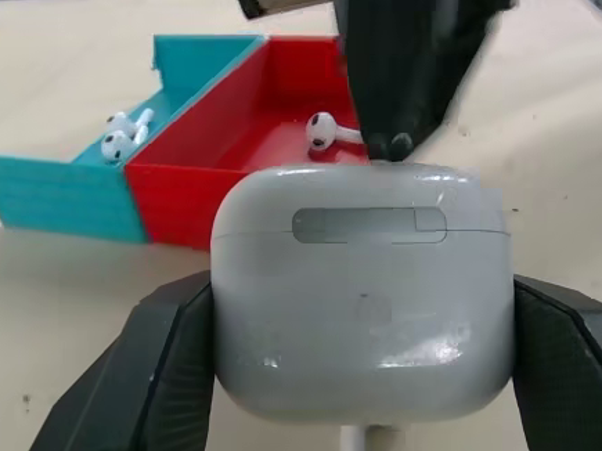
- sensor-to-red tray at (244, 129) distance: 34.1 centimetres
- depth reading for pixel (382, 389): 8.9 centimetres
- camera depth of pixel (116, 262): 25.4 centimetres
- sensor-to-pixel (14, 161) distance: 25.4 centimetres
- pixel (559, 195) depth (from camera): 27.0 centimetres
